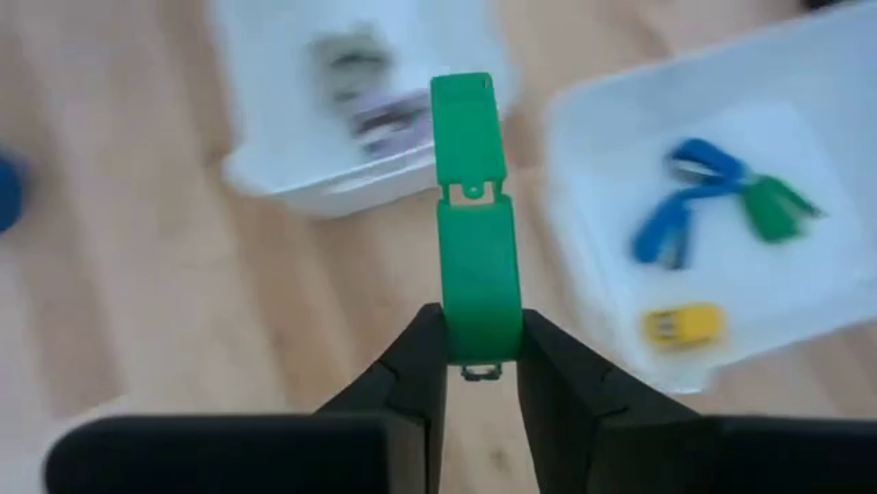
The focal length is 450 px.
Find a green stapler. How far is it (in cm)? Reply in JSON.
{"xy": [474, 236], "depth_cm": 9.8}
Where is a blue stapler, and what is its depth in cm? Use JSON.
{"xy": [681, 218], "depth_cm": 25.1}
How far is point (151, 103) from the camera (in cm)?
29.8
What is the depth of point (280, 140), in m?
0.288
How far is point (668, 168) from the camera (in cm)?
27.2
